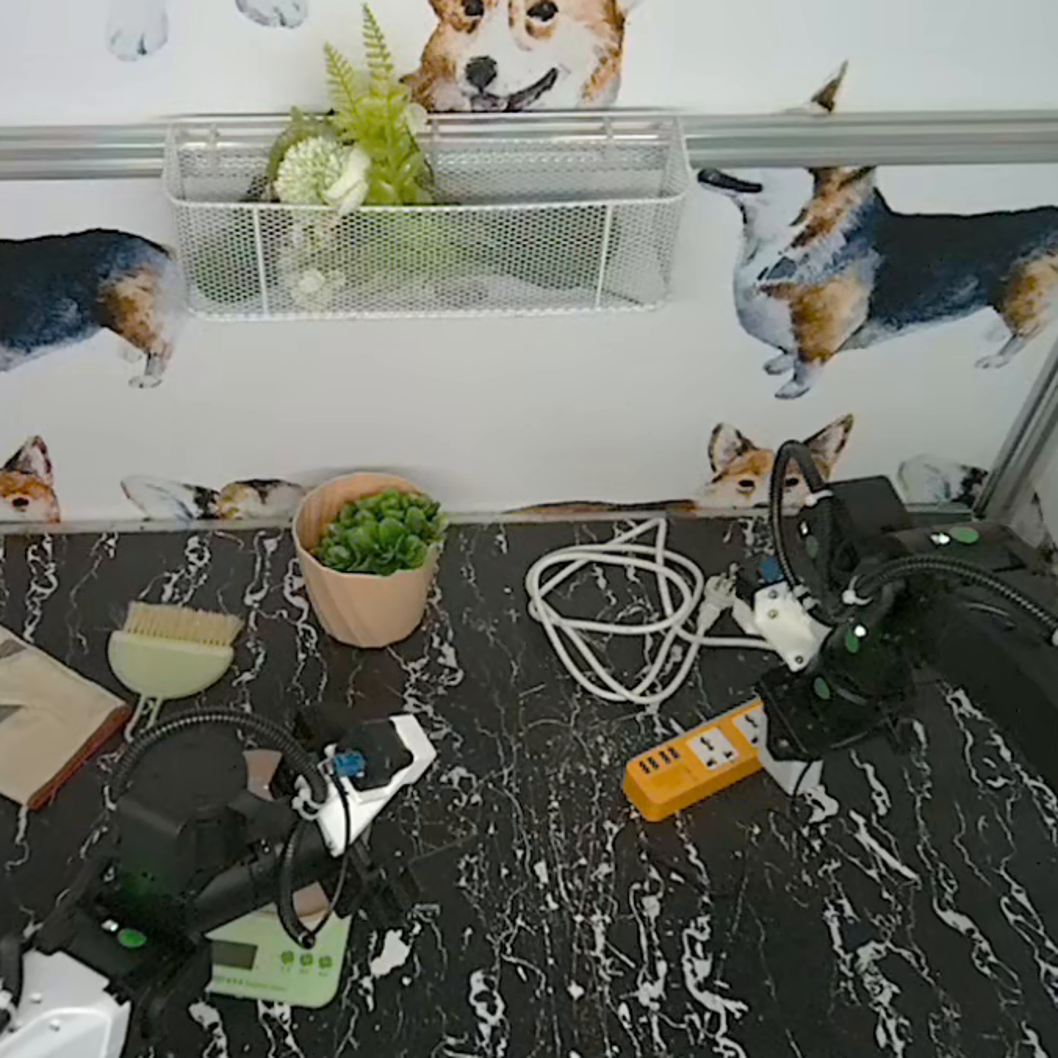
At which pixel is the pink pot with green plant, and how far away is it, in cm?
(367, 540), 104.4 cm
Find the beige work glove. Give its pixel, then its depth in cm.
(17, 720), 107.9 cm
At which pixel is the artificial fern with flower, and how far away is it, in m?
(357, 149), 0.834 m
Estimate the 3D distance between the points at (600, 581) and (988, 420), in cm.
43.1
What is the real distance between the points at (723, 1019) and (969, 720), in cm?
39.4
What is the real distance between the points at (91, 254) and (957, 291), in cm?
78.8
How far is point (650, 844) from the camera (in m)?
0.992
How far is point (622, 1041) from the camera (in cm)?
88.9
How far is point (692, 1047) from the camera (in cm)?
88.7
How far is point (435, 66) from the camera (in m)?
0.919
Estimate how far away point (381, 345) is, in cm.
111.7
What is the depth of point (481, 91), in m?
0.935
